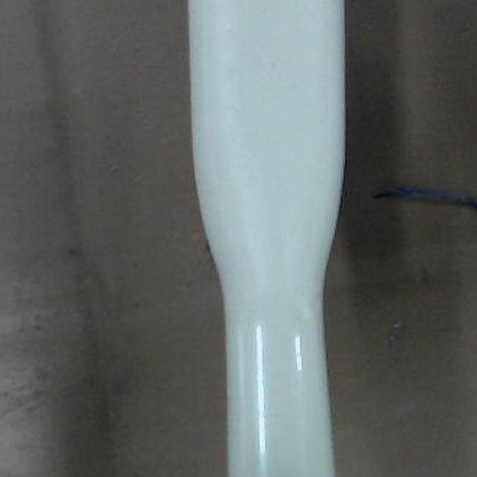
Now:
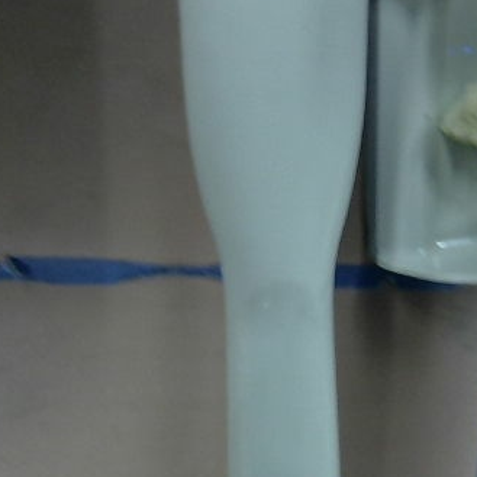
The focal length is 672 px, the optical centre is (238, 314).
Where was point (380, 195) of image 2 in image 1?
out of view
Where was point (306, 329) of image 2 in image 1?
moved
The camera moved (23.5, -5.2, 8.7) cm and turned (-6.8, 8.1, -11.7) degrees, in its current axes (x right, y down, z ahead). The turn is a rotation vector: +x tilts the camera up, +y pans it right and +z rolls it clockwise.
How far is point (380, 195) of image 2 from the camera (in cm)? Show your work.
Same point in image 1: out of view, so can't triangulate
Estimated depth ≈ 25.6 cm
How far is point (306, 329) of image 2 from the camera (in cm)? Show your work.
Same point in image 1: it moved, so can't triangulate
Estimated depth ≈ 13.6 cm
